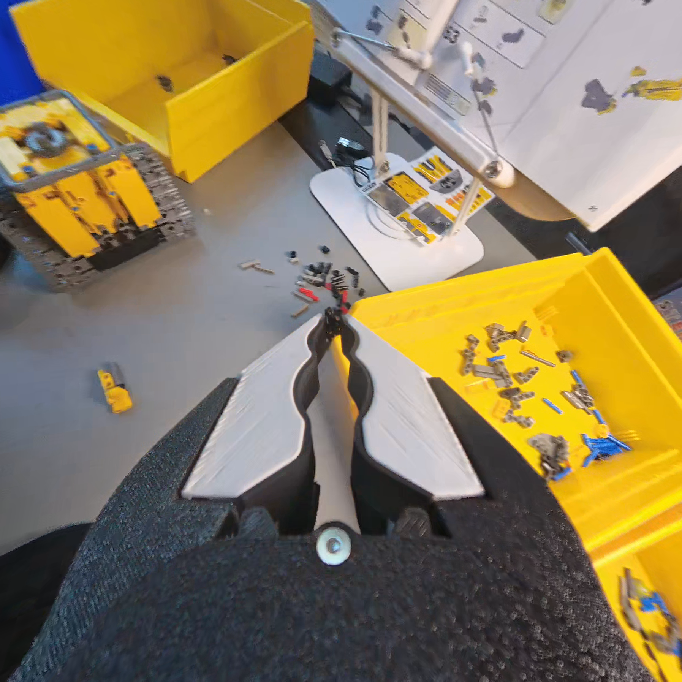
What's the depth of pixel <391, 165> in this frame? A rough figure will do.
Roughly 0.47 meters.
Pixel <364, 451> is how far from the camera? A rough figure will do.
I'd say 0.07 meters.
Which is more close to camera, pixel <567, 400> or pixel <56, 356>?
Pretty sure it's pixel <56, 356>.
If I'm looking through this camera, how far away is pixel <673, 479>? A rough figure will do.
Its depth is about 0.24 meters.
